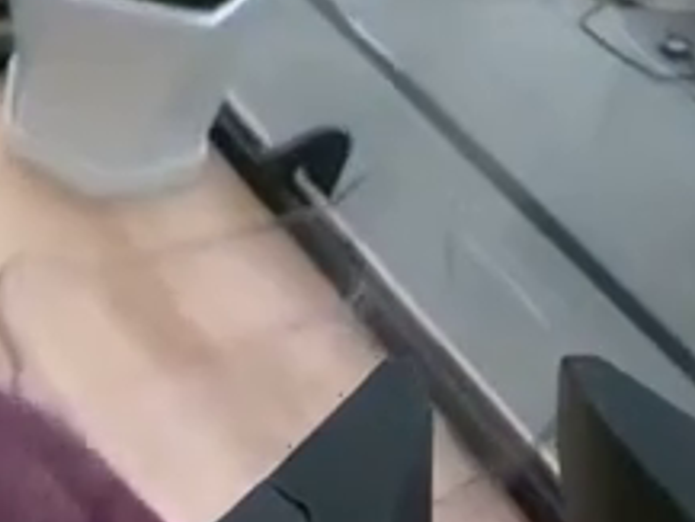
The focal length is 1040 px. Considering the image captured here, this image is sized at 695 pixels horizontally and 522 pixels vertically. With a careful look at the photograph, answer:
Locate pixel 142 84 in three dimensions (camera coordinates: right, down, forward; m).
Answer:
(-0.111, -0.096, 0.569)

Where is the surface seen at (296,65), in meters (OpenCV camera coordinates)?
(-0.118, -0.462, 2.448)

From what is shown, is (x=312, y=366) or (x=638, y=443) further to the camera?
(x=312, y=366)

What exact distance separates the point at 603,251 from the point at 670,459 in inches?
91.98

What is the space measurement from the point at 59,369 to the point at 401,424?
1.536 ft

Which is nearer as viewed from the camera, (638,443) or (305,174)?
(638,443)

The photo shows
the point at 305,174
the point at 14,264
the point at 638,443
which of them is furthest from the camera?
the point at 305,174

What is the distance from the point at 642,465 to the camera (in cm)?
7.9

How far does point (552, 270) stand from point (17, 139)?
1.733m

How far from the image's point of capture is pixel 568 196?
2.466m

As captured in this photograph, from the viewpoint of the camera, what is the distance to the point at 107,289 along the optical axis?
1.895 ft

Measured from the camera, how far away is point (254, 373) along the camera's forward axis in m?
0.570

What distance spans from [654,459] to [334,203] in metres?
0.599

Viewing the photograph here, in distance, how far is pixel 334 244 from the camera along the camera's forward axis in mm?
652

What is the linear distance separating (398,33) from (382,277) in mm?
2192

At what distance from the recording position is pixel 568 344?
2.071 m

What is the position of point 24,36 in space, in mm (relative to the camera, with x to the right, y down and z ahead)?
(-180, -125, 583)

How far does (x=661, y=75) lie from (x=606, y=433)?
3237mm

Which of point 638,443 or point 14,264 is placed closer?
point 638,443

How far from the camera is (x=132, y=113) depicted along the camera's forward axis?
1.923ft

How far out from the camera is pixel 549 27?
10.128ft

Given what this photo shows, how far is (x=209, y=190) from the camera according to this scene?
665 mm

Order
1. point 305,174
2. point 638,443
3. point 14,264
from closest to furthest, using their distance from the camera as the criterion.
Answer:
point 638,443 → point 14,264 → point 305,174
